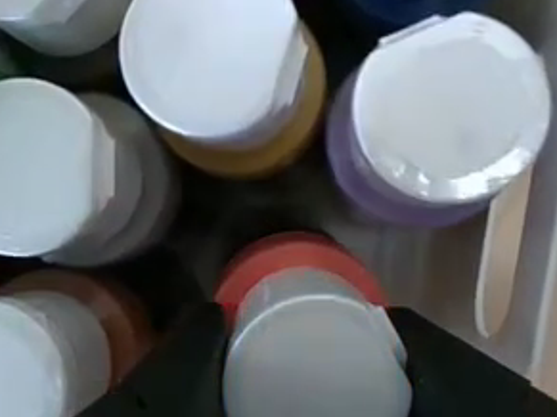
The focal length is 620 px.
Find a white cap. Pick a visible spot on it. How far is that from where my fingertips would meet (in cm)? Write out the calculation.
Where the fingertips would meet: at (306, 332), depth: about 11.0 cm
White cap: at (454, 83), depth: about 8.4 cm
Forward = object depth - fingertip depth = 8.4 - 11.0 = -2.6 cm
Right of the fingertips: about 1.8 cm
Down from the fingertips: about -3.8 cm
Distance = sqrt(forward^2 + right^2 + down^2) = sqrt((-2.6)^2 + 1.8^2 + (-3.8)^2) = 4.9 cm
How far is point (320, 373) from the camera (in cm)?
8.5
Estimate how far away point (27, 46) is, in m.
0.111
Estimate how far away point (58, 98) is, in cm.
9.0
